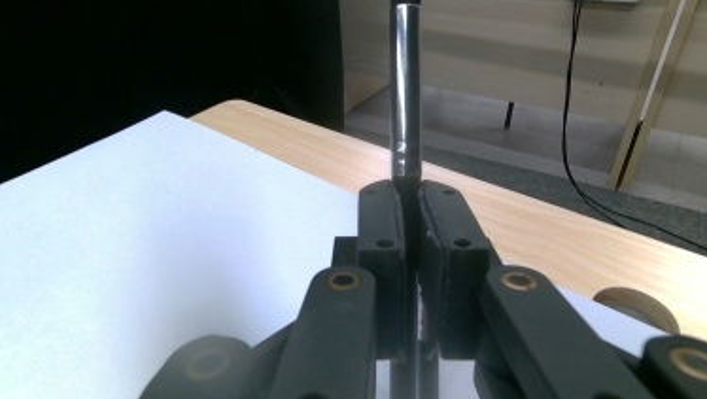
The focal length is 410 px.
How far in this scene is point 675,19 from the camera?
37.93 inches

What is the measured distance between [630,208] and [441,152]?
2.241ft

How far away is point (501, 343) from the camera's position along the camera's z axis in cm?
6.3

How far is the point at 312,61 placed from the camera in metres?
1.25

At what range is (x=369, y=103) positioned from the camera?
2019 millimetres

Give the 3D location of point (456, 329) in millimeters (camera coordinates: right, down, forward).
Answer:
(20, 25, 79)

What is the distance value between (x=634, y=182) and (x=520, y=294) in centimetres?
158.5

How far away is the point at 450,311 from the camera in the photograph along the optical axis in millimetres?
78

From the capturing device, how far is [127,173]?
1.395 ft

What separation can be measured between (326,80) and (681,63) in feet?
3.23

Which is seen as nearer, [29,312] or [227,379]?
[227,379]

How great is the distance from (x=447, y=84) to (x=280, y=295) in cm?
133.4

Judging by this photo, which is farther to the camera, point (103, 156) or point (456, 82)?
point (456, 82)

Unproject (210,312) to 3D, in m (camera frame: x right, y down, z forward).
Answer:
(-0.093, 0.074, 0.274)

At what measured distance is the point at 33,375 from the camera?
0.829ft

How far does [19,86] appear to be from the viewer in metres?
0.76

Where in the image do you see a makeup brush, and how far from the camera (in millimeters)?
(405, 78), 103 millimeters

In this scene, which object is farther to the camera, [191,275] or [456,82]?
[456,82]
